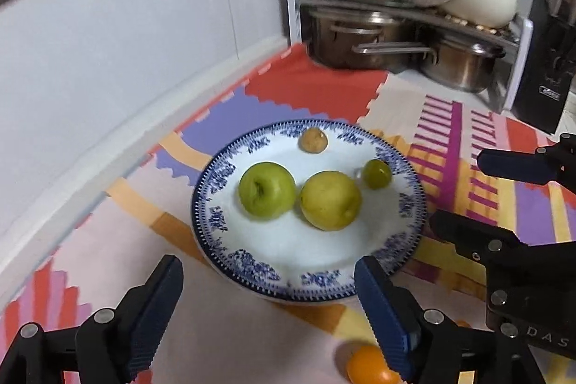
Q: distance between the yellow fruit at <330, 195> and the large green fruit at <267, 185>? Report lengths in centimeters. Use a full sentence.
The yellow fruit at <330, 195> and the large green fruit at <267, 185> sit about 5.1 centimeters from each other.
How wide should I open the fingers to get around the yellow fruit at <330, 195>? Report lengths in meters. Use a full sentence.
The breadth of the yellow fruit at <330, 195> is about 0.048 meters.
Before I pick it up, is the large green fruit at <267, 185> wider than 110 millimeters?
No.
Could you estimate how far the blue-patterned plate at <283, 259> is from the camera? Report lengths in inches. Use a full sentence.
From the lens, the blue-patterned plate at <283, 259> is about 8.8 inches away.
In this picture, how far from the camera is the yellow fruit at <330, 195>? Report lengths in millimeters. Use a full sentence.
The z-distance from the camera to the yellow fruit at <330, 195> is 215 millimeters.
